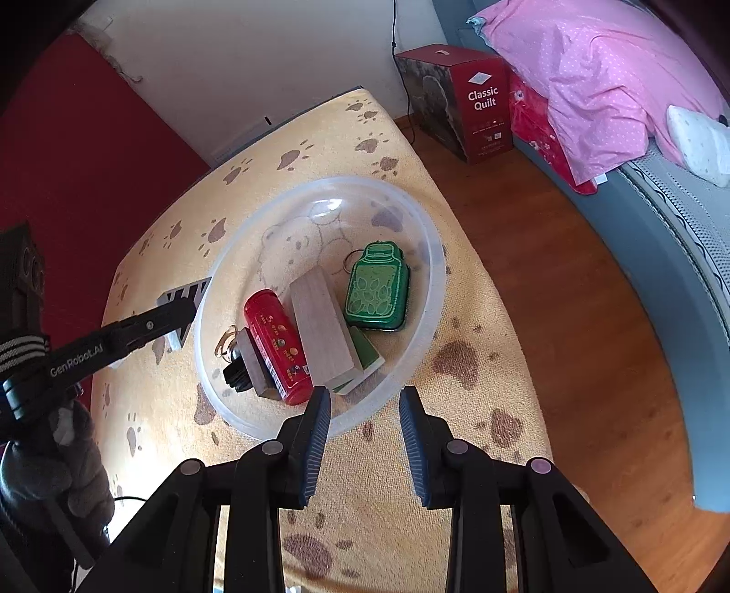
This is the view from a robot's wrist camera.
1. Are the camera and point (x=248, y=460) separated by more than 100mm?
no
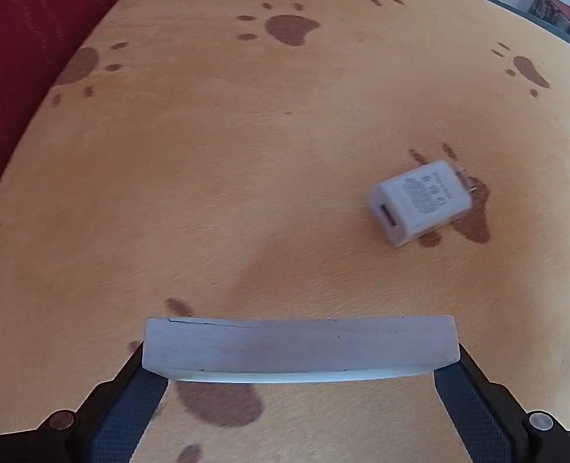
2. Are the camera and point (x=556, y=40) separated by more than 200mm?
yes
